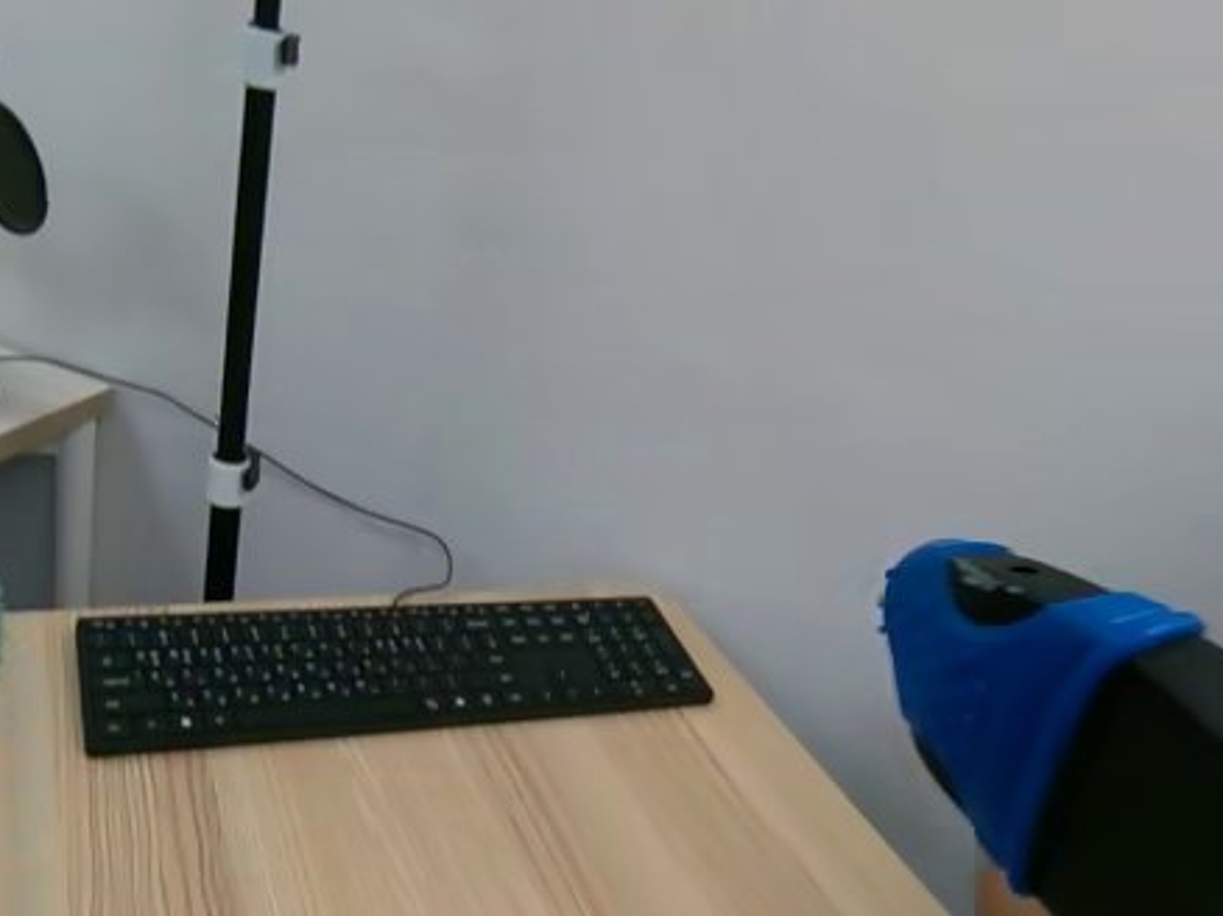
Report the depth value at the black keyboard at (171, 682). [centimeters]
~64.9 centimeters
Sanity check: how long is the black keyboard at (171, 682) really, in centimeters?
~40.4 centimeters
